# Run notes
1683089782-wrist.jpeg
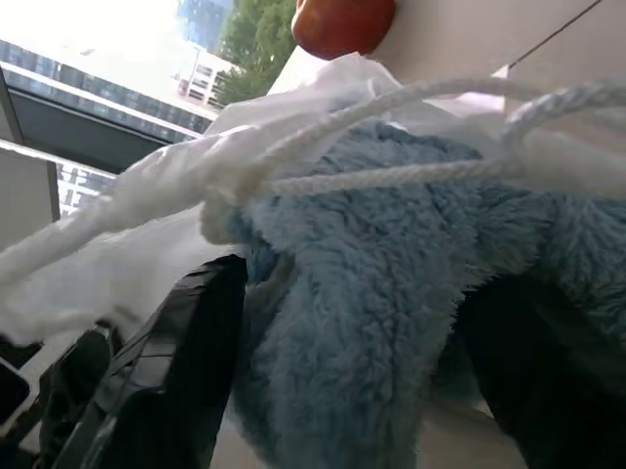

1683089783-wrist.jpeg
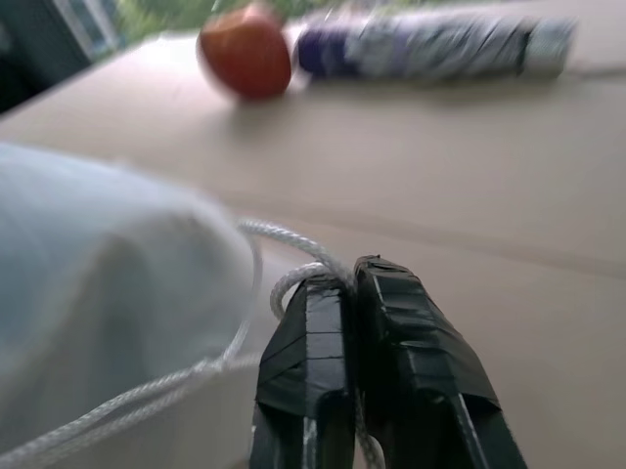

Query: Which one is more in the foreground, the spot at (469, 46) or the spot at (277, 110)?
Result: The spot at (469, 46).
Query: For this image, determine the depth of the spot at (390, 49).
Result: About 13.5 inches.
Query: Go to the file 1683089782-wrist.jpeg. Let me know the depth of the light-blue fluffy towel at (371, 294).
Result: About 2.5 inches.
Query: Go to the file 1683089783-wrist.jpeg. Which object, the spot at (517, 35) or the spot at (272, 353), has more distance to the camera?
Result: The spot at (517, 35).
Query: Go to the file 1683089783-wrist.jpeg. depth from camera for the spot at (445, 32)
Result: About 12.4 inches.
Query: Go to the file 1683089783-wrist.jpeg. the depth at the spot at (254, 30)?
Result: About 14.2 inches.
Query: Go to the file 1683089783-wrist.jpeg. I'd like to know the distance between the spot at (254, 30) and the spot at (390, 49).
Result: About 5.0 inches.
